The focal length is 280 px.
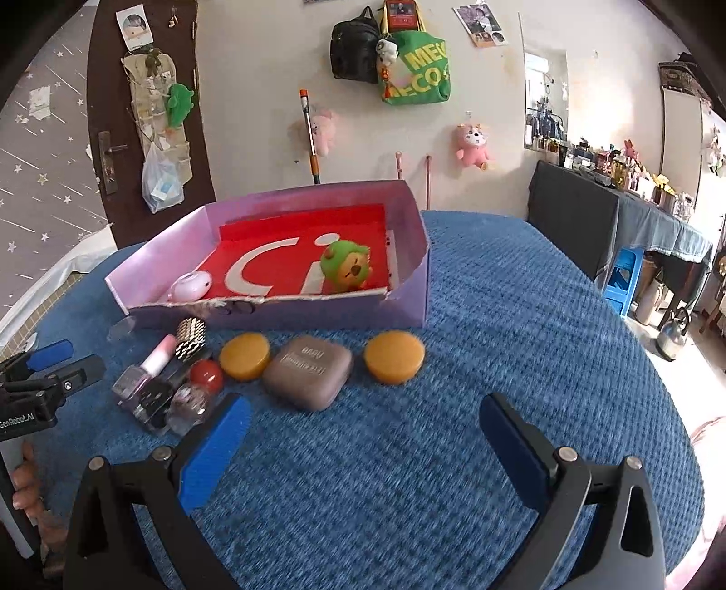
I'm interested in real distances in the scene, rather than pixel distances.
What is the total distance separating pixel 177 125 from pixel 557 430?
1491mm

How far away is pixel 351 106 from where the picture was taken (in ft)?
3.463

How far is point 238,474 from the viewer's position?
124mm

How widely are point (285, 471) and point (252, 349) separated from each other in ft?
0.281

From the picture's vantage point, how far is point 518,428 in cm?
7.6

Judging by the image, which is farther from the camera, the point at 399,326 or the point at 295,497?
the point at 399,326

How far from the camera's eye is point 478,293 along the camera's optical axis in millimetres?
240

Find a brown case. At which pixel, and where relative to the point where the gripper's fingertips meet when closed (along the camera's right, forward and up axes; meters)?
[309,378], offset (-0.033, 0.027, 0.000)

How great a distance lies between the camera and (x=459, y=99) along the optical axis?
3.239 ft

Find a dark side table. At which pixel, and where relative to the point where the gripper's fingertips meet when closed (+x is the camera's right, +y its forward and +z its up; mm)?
(590, 218), offset (911, 662, 425)

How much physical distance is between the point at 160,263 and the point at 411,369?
0.323m

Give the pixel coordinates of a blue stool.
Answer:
[624, 279]

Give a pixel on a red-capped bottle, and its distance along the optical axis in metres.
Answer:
(198, 395), 0.141 metres

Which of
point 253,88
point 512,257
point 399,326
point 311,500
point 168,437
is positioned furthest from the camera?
point 253,88

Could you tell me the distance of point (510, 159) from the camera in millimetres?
1150

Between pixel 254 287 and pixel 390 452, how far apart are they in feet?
0.702

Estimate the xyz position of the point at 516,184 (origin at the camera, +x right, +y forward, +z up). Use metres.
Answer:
(0.832, 1.230, 0.709)

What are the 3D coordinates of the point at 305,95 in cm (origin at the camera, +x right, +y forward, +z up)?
(-26.6, 95.2, 99.2)

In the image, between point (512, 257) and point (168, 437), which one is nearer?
point (168, 437)

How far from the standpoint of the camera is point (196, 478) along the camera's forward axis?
61mm

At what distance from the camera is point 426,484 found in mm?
117
